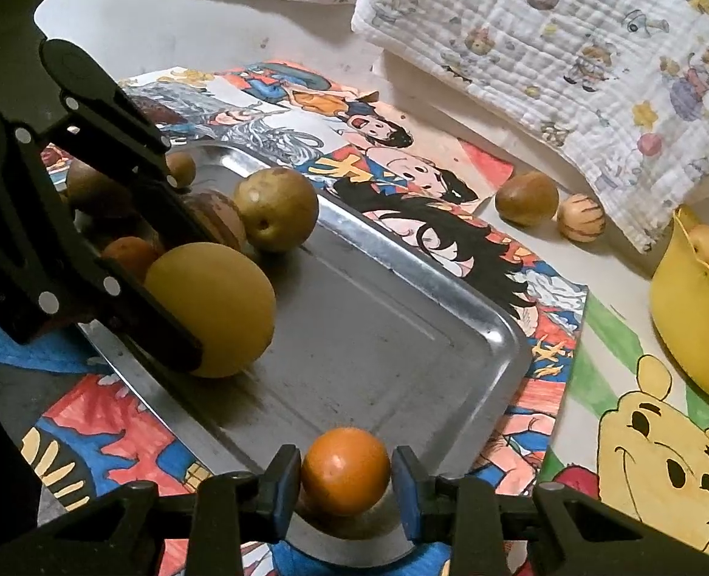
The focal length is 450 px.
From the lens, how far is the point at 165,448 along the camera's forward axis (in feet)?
0.551

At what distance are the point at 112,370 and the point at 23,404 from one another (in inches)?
1.81

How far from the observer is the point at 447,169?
481 millimetres

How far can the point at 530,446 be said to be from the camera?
0.204 metres

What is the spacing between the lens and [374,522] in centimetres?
16.0

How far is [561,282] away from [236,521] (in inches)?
14.34

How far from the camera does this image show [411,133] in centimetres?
52.6

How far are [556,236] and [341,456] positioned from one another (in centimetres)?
39.0

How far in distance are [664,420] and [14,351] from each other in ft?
1.383

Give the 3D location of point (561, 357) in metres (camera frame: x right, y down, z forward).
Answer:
(0.134, 0.042, 0.270)

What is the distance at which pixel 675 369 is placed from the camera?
1.094 ft

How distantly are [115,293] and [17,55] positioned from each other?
110mm

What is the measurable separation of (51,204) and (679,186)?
0.489 m

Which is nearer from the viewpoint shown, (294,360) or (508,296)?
(294,360)

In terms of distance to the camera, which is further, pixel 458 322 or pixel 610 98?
pixel 610 98

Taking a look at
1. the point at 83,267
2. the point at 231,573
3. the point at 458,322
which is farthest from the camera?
the point at 458,322

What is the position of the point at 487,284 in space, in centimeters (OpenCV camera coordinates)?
(9.9, -0.4, 33.0)

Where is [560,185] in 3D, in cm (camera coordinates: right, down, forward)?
(23.8, -12.5, 48.4)

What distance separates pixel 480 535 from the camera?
6.6 centimetres

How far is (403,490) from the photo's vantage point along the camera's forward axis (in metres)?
0.118

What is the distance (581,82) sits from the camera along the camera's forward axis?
40.1 cm

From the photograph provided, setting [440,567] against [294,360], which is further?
[294,360]

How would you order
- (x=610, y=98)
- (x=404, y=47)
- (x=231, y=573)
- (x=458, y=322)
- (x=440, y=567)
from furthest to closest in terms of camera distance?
1. (x=404, y=47)
2. (x=610, y=98)
3. (x=458, y=322)
4. (x=440, y=567)
5. (x=231, y=573)
